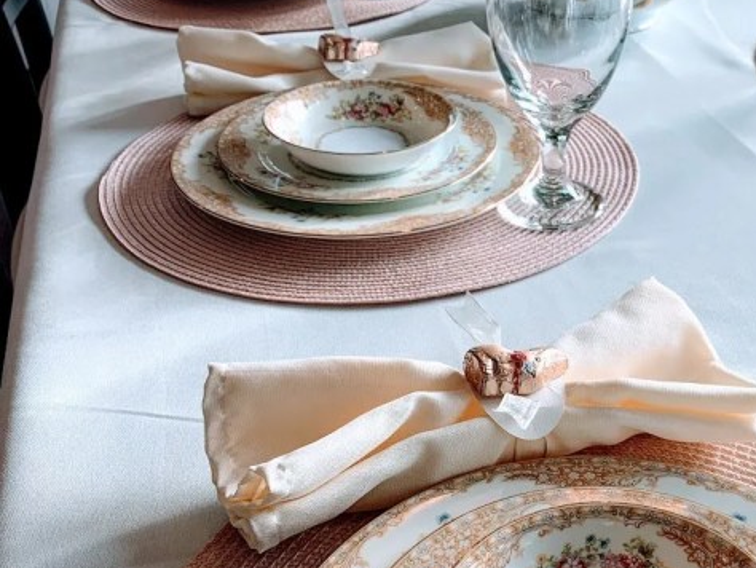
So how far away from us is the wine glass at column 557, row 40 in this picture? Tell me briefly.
About 1.103 metres from the camera.

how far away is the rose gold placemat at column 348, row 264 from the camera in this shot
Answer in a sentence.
The depth is 1.092 metres.

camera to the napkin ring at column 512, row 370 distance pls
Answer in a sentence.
Its depth is about 0.916 metres.

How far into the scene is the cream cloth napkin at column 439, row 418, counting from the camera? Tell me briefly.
Maybe 0.910 metres.

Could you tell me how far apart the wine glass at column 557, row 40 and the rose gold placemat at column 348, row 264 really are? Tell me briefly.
~0.192 metres

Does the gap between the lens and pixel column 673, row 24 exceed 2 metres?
No.

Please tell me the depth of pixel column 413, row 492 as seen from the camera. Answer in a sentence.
I'd estimate 0.893 metres.

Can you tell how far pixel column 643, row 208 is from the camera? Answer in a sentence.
Its depth is about 1.181 metres.

